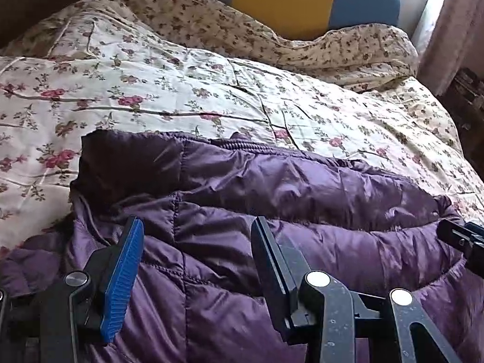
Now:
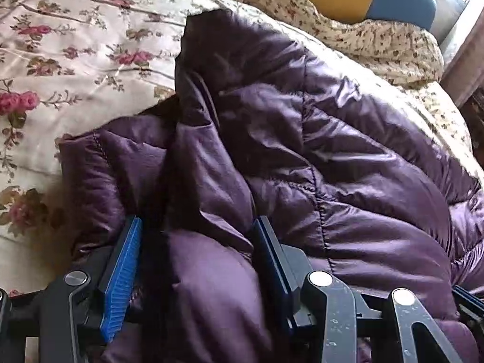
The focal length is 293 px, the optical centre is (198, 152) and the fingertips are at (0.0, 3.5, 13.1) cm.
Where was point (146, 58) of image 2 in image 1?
[68, 157]
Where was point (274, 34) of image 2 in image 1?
[148, 143]
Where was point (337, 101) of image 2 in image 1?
[214, 189]
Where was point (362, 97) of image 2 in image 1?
[249, 173]
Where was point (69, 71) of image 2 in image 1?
[3, 186]
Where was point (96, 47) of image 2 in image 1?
[27, 153]
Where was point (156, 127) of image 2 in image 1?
[54, 242]
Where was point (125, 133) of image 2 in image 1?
[35, 248]
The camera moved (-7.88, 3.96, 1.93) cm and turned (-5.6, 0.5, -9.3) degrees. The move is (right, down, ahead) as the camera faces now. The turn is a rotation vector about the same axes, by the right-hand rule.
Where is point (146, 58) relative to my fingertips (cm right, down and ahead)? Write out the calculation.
In image 1: (68, 157)
Lens distortion: too large to triangulate
Depth by eye ≈ 23.7 cm
Right of the camera ≈ -4.4 cm
Down from the camera ≈ -8.0 cm
Offset = (right, down, depth) − fingertips = (-4.4, -8.0, 23.7) − (0.0, 3.5, 13.1) = (-4.4, -11.5, 10.6) cm
Between the fingers? no
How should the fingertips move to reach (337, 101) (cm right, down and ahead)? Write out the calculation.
In image 1: (214, 189)
Lens distortion: too large to triangulate
Depth by eye ≈ 16.1 cm
Right of the camera ≈ 8.4 cm
Down from the camera ≈ -3.1 cm
Offset = (right, down, depth) − fingertips = (8.4, -3.1, 16.1) − (0.0, 3.5, 13.1) = (8.4, -6.6, 3.0) cm
Between the fingers? no
